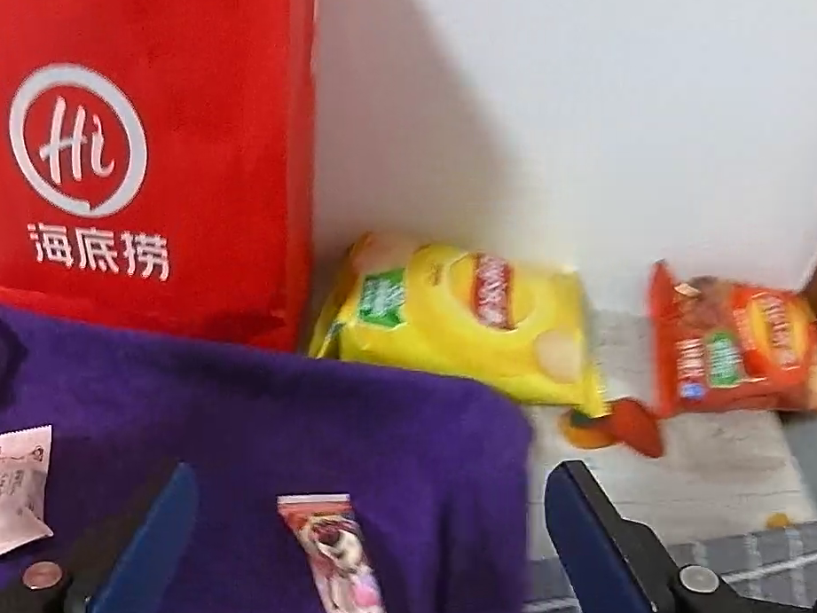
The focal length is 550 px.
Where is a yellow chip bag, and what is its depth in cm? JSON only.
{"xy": [467, 322], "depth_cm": 33.1}
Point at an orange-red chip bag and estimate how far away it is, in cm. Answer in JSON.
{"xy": [738, 353], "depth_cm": 34.3}
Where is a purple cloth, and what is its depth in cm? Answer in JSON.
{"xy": [219, 455], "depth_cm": 28.2}
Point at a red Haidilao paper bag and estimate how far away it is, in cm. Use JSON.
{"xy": [130, 118], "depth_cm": 22.1}
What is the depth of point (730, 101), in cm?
29.9
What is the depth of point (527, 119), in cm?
32.7
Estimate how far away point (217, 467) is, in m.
0.277
